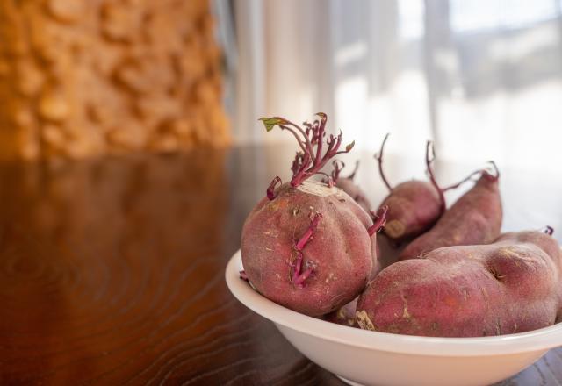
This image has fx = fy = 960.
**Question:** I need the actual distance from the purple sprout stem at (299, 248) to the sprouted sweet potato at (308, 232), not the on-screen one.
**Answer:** 1.2 cm.

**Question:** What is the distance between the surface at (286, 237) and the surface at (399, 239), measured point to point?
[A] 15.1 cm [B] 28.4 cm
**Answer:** A

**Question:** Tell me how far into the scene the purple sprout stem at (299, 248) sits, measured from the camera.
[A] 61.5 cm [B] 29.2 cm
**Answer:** A

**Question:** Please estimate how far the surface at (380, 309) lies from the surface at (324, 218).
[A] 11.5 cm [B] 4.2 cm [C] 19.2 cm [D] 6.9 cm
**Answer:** D

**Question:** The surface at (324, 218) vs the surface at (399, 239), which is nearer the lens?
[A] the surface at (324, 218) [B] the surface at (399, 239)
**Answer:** A

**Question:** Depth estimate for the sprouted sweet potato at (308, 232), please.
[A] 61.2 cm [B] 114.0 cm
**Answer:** A

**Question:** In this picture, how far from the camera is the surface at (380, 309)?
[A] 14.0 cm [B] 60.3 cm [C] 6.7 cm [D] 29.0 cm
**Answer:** B

